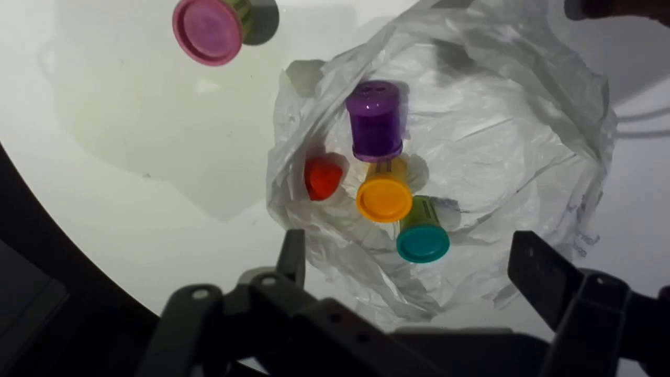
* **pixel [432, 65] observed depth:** 12.4in
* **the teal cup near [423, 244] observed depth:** 14.9in
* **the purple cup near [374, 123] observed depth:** 12.5in
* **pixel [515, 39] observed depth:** 9.5in
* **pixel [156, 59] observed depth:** 13.9in
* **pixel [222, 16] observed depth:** 10.7in
